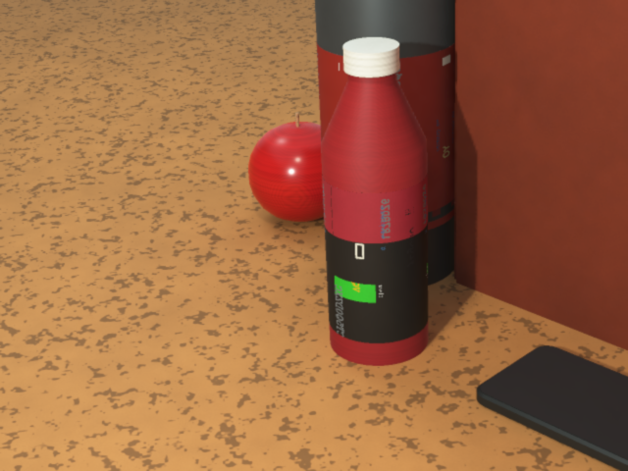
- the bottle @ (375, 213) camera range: 64 cm
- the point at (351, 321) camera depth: 68 cm
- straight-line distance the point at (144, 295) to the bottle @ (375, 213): 20 cm
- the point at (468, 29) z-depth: 69 cm
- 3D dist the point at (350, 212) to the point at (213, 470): 16 cm
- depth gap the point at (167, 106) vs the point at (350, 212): 47 cm
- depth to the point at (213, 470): 60 cm
